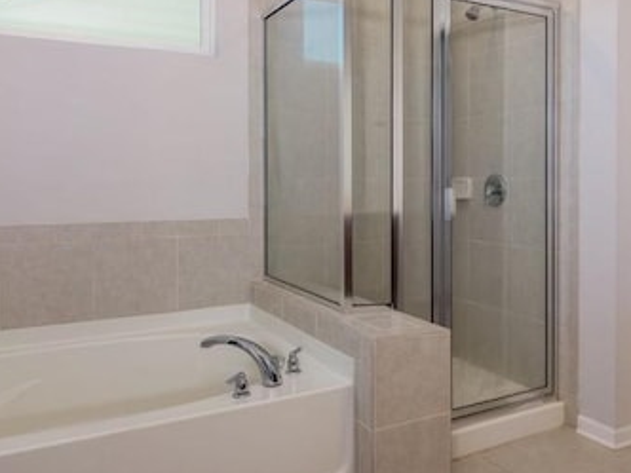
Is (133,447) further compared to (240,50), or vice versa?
(240,50)

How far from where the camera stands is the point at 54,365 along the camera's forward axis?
2.57m

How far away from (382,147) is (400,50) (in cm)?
40

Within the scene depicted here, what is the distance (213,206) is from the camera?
2937 millimetres

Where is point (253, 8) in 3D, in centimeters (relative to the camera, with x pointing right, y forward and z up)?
(-29, 294, 110)

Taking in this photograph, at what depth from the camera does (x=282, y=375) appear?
7.32 feet

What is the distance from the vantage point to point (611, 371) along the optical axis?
250cm

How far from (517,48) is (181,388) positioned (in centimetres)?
211

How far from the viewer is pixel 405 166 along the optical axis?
253 cm

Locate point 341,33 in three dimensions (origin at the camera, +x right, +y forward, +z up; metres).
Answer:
(0.10, 2.32, 0.78)

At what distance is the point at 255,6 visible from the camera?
294 centimetres

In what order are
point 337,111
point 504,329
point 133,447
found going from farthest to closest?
point 504,329 > point 337,111 > point 133,447

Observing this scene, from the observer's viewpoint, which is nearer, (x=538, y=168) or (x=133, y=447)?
(x=133, y=447)

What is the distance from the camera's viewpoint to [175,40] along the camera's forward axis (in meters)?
2.89

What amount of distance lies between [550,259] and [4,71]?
245 centimetres

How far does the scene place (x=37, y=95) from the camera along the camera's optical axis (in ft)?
8.51

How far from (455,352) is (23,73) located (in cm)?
217

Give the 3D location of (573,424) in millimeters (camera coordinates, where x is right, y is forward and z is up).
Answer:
(1159, 2710, -841)

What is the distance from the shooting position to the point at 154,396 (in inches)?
105

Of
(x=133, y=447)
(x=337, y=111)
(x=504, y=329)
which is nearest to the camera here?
(x=133, y=447)

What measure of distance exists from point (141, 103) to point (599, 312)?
86.1 inches

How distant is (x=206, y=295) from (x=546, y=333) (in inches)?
62.5

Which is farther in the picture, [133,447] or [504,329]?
[504,329]
